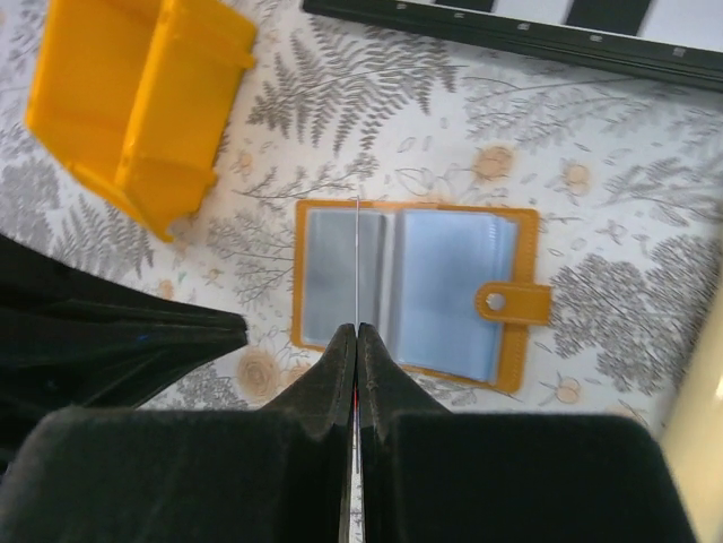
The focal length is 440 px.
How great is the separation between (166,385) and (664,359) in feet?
0.814

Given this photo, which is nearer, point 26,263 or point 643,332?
point 26,263

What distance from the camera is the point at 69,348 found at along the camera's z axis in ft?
0.526

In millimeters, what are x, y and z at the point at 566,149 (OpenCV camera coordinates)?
(110, -68, 238)

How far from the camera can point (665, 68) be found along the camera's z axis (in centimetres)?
20.0

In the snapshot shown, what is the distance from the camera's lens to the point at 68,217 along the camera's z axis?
0.436 meters

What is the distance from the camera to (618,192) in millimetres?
228

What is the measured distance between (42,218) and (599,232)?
51.1 cm

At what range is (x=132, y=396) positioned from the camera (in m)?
0.202

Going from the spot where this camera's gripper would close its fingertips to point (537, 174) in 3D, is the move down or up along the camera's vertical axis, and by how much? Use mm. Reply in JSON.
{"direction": "up", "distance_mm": 76}

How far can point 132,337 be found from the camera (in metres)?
0.178

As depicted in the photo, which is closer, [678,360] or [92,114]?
[678,360]

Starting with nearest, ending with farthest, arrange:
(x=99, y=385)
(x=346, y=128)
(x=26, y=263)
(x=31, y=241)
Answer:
(x=26, y=263)
(x=99, y=385)
(x=346, y=128)
(x=31, y=241)

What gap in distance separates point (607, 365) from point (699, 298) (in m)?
0.055

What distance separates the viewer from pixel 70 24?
0.308 metres

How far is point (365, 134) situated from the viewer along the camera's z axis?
0.289m

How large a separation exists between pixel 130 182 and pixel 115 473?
0.291 meters

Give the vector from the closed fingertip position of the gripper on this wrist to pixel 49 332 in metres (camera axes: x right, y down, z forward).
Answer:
(-0.111, 0.000, 0.009)

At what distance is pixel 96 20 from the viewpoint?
319 millimetres

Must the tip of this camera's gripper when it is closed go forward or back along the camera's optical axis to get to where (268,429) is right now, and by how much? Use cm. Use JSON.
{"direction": "back", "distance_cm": 11.6}

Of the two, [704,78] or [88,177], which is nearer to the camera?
[704,78]

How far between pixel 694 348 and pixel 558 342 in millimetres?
62

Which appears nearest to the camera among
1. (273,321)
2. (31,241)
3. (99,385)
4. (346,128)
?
(99,385)

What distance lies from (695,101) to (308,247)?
22.8 cm

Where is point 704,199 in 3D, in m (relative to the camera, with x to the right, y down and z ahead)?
(0.166, -0.037, 0.212)

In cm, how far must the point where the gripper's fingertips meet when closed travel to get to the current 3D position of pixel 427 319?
12.4

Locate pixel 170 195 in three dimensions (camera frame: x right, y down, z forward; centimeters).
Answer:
(-13.8, -5.8, 31.8)
